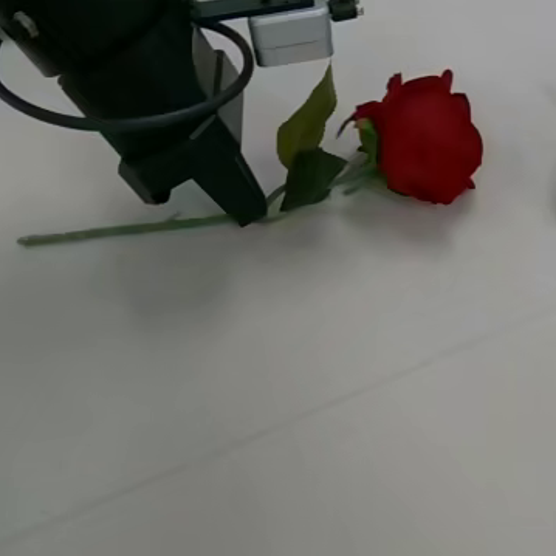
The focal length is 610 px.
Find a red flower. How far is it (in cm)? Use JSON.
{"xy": [423, 140], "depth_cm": 36.0}
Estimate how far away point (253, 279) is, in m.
0.380
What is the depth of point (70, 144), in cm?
45.6
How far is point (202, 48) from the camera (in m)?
0.312
